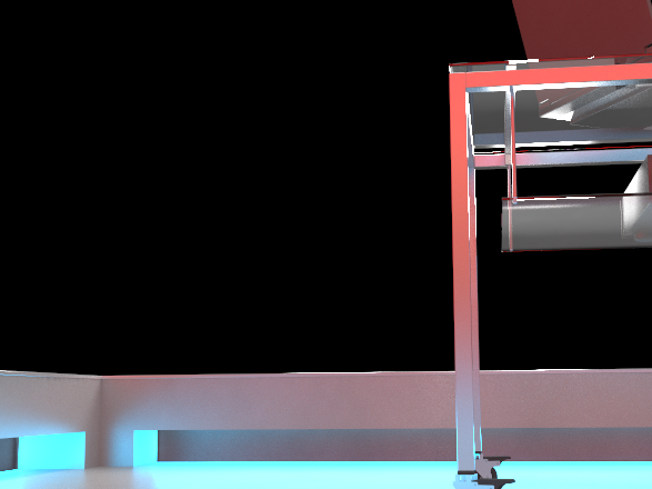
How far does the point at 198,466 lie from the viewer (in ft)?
8.99

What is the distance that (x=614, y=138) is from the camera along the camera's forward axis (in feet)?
6.31

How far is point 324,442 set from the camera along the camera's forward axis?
2878 mm

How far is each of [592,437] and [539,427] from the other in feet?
0.84

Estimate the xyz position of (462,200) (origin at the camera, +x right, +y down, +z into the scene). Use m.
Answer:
(0.21, -0.07, 1.48)

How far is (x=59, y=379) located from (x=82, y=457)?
0.88ft

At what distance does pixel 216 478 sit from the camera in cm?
230

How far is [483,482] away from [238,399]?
1421mm

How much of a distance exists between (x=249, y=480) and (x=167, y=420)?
606mm

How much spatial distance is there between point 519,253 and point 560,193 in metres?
0.26

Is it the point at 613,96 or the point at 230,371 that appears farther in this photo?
the point at 230,371

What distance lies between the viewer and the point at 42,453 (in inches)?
107

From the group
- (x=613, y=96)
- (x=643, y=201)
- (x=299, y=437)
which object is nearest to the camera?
(x=643, y=201)

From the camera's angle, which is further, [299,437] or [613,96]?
[299,437]

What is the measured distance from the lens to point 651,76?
146 cm

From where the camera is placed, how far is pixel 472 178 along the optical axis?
6.60 ft

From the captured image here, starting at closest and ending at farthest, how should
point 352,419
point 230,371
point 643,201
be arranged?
point 643,201, point 352,419, point 230,371

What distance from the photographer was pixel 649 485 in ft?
6.48

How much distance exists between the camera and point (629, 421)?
2.55 meters

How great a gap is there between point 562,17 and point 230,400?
1.49 metres

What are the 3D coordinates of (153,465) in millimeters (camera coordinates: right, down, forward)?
(-489, 628, 2812)

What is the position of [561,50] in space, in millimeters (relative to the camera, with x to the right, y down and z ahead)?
(413, -339, 1719)
